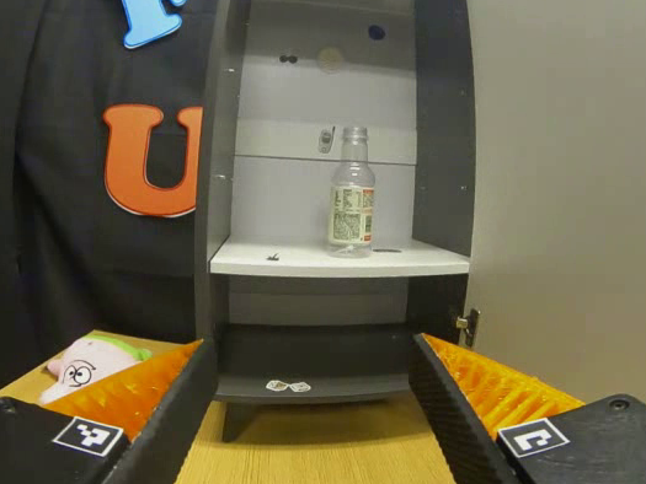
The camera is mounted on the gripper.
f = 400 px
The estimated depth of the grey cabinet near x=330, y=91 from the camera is 69 cm.
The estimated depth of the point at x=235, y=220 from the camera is 73 cm.
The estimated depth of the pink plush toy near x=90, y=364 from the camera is 51 cm.
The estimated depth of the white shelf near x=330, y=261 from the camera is 52 cm.
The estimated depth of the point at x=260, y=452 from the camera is 48 cm.
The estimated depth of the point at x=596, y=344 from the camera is 29 cm.
